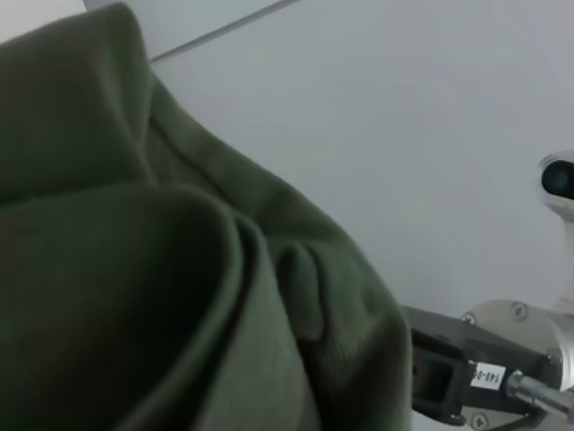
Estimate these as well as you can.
- pixel <23, 11> depth from viewpoint: 54 cm.
- pixel <370, 196> depth from viewpoint: 65 cm.
- pixel <428, 56> depth from viewpoint: 62 cm.
- pixel <482, 111> depth from viewpoint: 63 cm.
- pixel <70, 0> depth from viewpoint: 61 cm.
- pixel <390, 139> depth from viewpoint: 64 cm.
